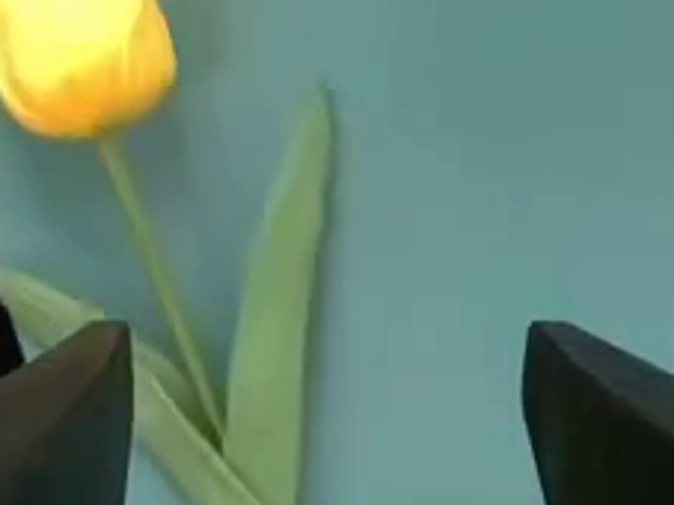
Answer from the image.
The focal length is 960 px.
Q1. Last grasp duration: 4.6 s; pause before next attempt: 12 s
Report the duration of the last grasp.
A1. 4.6 s

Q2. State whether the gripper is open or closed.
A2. Open

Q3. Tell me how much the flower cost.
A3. Can't tell from the photo

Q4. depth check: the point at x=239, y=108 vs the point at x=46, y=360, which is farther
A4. the point at x=239, y=108

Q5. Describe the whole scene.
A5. A yellow tulip with a green stem and long green leaves lies on a plain blue-green surface. Two dark gripper fingers reach in from the lower left and lower right, with a wide gap between them. The right side of the surface is empty.

